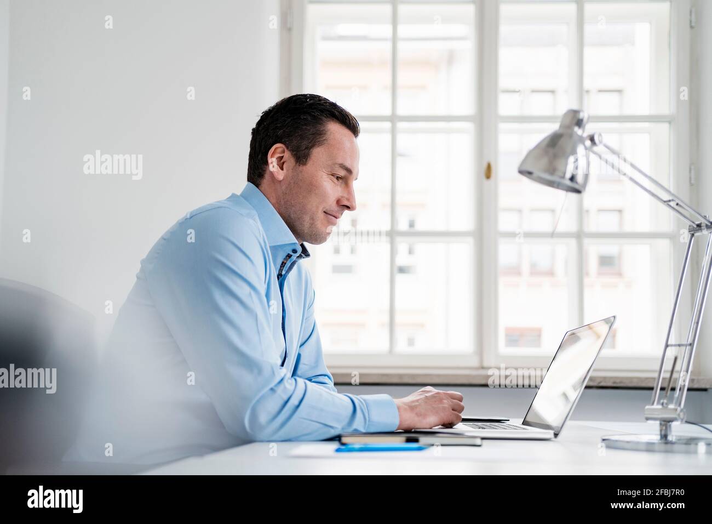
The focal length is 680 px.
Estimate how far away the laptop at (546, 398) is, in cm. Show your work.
Edges: (441, 432), (615, 316)
Actual span ≈ 40.4 cm
Span in pixels = √((615 - 441)² + (432 - 316)²) = 209 px
Depth = focal length × actual span / span in pixels = 680 × 40.4 / 209 = 131.4 cm
